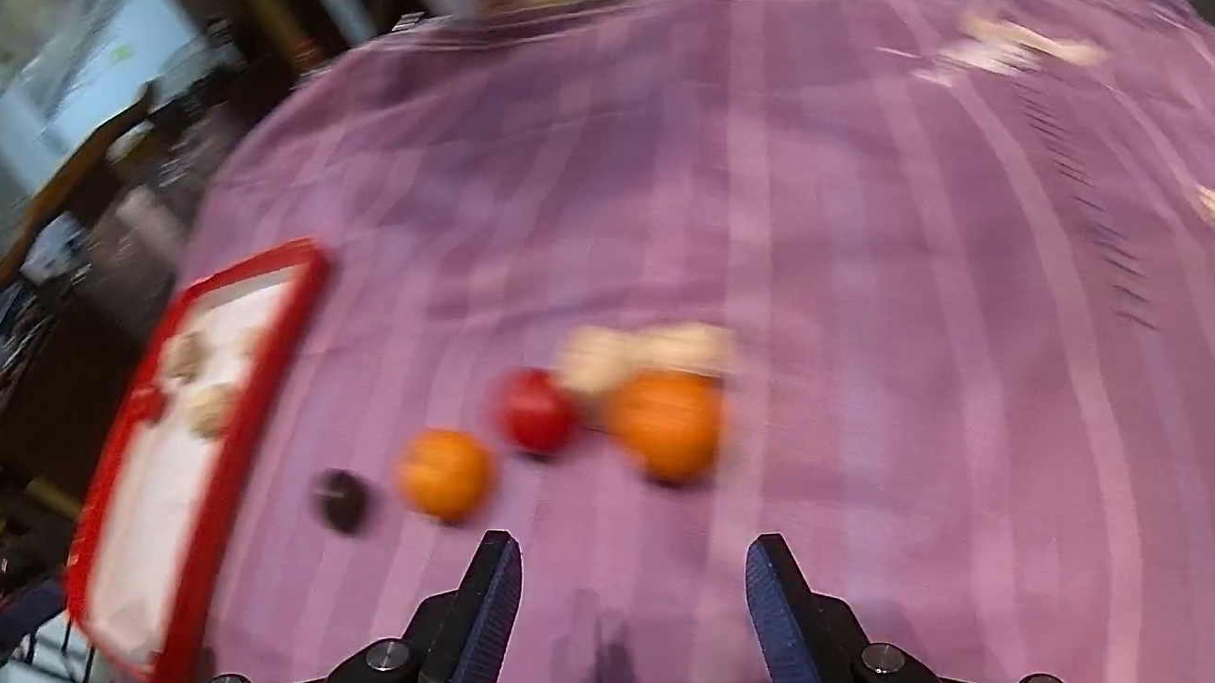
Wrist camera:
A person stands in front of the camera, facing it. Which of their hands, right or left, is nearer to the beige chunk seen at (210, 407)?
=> right
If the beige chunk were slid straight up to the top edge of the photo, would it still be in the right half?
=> no
